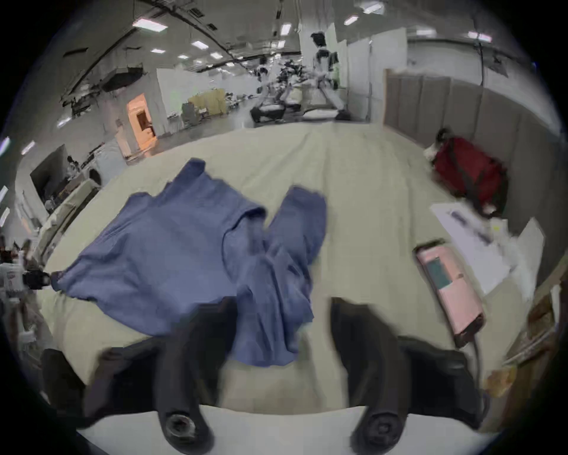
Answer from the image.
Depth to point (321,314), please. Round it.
16 centimeters
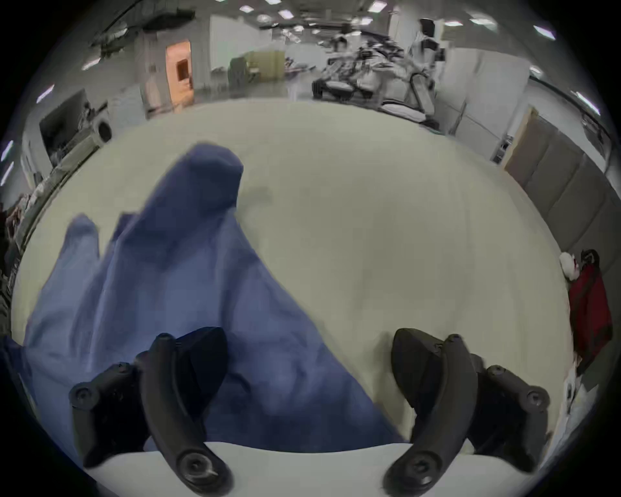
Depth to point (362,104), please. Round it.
228 centimeters
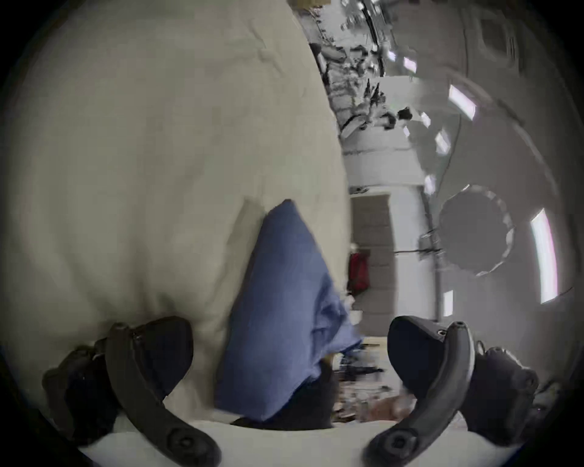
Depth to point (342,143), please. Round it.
347 centimeters
